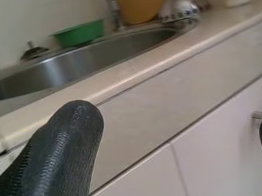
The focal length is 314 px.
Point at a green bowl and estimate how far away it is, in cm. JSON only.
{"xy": [77, 32], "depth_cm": 76.7}
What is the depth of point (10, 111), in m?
0.288
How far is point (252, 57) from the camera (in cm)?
40.1
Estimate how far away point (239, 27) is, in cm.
38.2
